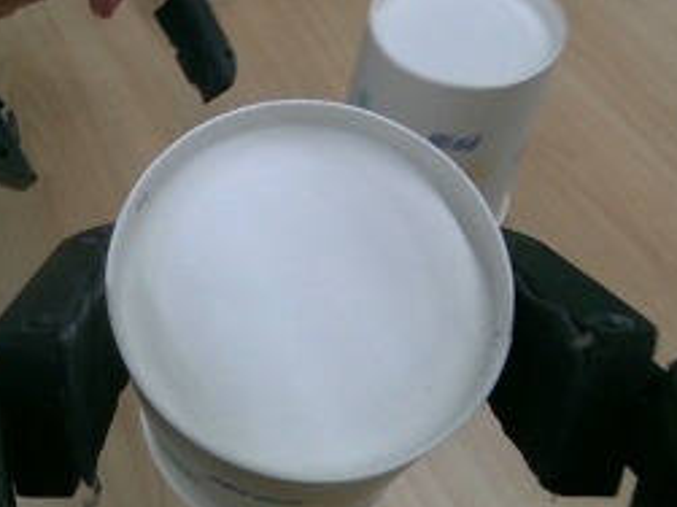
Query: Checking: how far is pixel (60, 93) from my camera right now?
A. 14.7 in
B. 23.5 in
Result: A
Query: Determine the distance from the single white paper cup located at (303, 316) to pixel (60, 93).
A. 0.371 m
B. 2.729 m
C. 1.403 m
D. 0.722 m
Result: A
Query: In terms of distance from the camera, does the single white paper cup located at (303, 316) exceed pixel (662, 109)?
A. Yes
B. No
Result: B
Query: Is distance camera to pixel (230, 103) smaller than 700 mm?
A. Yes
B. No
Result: A
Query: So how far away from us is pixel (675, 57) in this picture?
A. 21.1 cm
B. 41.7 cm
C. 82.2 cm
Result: B
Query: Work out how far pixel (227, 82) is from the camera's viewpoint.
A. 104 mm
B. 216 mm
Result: B
